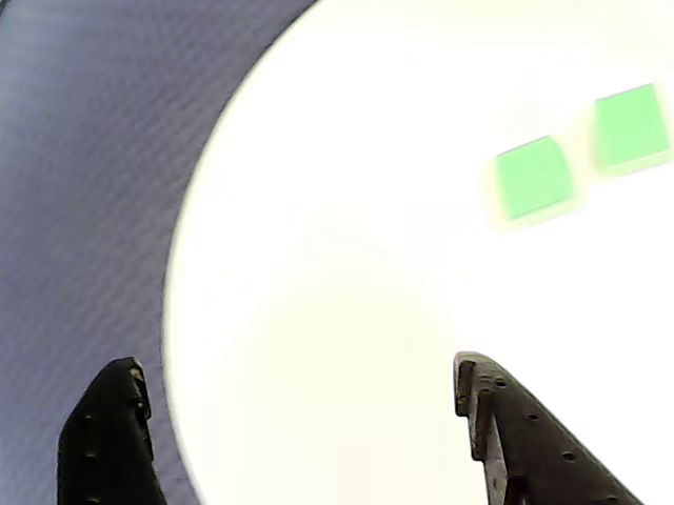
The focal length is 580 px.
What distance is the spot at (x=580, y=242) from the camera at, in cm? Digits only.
19.0
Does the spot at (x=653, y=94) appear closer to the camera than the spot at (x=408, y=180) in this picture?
yes
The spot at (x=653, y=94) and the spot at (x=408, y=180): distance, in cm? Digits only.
10.2
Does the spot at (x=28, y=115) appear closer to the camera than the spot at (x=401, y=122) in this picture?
no
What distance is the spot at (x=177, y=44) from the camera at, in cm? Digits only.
26.7
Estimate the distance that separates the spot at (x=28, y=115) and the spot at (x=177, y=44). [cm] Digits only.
10.4
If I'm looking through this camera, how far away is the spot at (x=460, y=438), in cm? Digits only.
20.2
